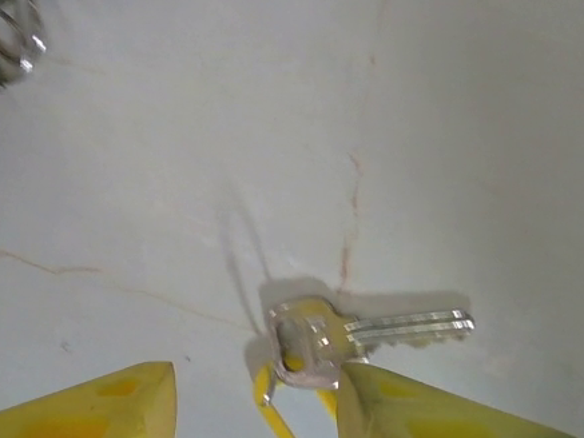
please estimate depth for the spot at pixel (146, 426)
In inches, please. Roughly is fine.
approx. 3 in
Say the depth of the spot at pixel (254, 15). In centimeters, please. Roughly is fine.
approx. 13 cm
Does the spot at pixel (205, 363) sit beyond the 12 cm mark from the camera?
yes
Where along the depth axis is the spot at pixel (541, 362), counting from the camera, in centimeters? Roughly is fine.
approx. 13 cm
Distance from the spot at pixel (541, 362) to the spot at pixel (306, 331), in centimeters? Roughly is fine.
approx. 6 cm
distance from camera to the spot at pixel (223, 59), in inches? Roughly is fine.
approx. 5 in
